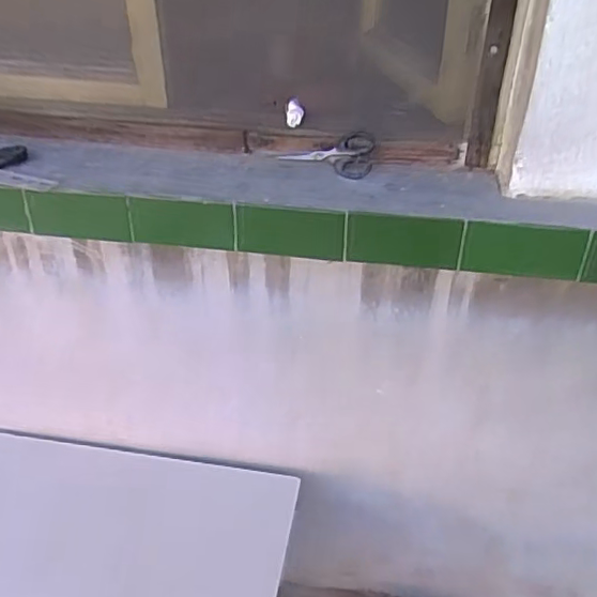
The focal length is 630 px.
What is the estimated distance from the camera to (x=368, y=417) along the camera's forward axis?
45.38 inches

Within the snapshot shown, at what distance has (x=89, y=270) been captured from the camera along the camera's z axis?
3.389ft

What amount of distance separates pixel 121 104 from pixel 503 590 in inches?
51.95

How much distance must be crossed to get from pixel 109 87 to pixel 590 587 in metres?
1.455

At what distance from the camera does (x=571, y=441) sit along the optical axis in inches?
45.35

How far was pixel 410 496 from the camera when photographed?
1293 mm

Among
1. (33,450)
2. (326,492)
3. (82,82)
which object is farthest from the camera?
(33,450)

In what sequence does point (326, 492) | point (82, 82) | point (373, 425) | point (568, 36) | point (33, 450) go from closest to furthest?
1. point (568, 36)
2. point (82, 82)
3. point (373, 425)
4. point (326, 492)
5. point (33, 450)

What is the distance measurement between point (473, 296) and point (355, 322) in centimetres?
18.7

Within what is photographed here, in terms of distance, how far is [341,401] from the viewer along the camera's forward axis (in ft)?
3.734

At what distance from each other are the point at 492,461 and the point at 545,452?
0.096 meters

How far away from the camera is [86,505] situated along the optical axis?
1.312 metres

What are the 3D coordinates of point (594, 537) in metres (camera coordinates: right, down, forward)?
(0.628, 0.508, 1.344)

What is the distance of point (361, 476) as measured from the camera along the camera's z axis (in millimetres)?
1283

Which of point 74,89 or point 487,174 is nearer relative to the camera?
point 487,174

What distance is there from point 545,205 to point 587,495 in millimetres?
709

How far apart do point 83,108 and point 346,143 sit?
0.443m

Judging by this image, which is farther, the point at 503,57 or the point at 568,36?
the point at 503,57

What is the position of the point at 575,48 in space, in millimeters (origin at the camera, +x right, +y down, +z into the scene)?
(319, -289, 731)

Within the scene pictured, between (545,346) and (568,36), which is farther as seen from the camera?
(545,346)

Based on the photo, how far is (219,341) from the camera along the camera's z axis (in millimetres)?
1110

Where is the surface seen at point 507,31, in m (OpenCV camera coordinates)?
(0.268, -0.342, 0.812)

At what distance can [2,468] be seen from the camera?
56.16 inches
